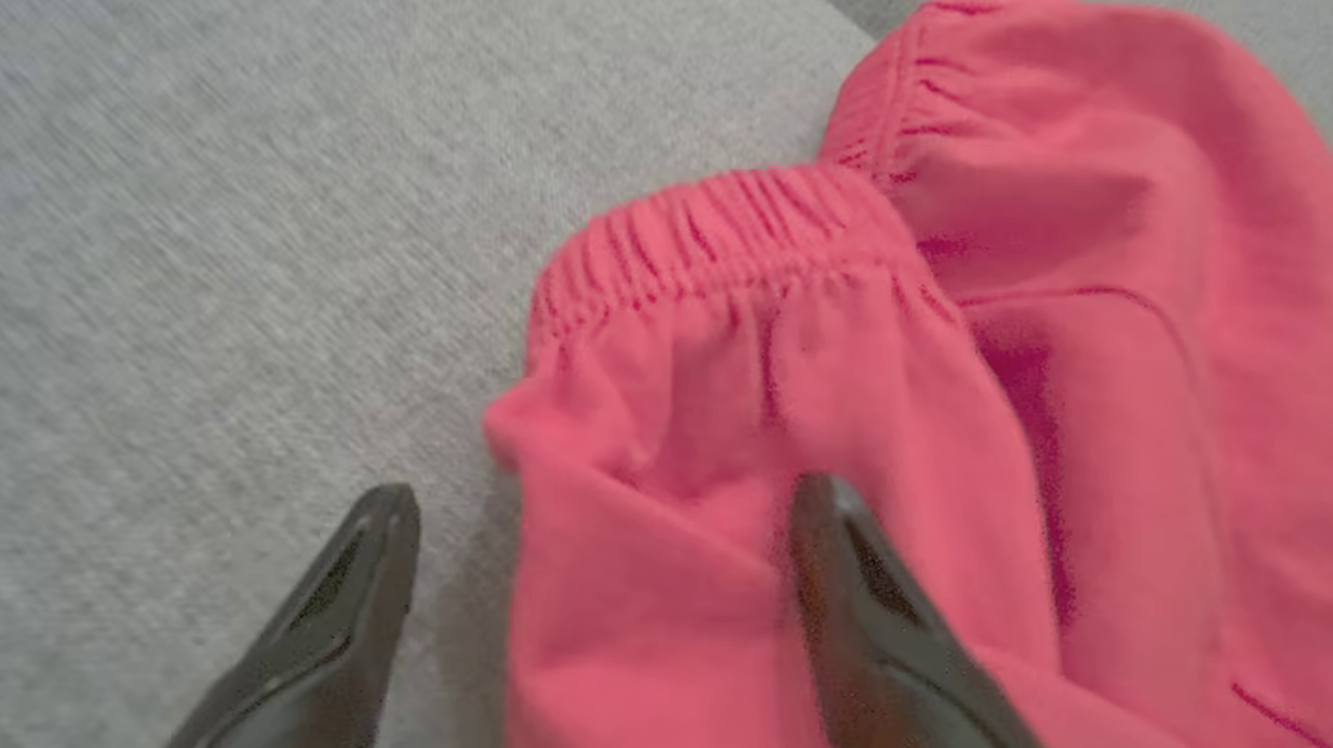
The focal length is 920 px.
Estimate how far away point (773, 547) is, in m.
0.102
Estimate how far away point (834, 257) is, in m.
0.112
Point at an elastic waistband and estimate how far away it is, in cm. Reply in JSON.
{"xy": [732, 229], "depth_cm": 11.4}
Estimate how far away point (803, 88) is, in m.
0.190
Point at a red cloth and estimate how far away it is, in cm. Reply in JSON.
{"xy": [1056, 319], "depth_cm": 12.0}
